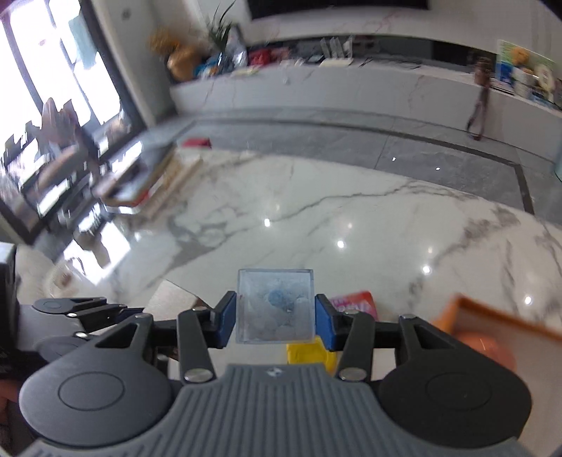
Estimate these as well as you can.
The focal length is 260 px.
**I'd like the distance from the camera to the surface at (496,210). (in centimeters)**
32.9 cm.

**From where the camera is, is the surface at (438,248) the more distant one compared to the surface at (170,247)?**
No.

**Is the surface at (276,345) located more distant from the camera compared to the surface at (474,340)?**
Yes.

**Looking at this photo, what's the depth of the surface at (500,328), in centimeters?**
15.3 cm.

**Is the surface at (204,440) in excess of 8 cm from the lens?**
No.

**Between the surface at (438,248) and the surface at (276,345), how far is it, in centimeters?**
25.1 cm.

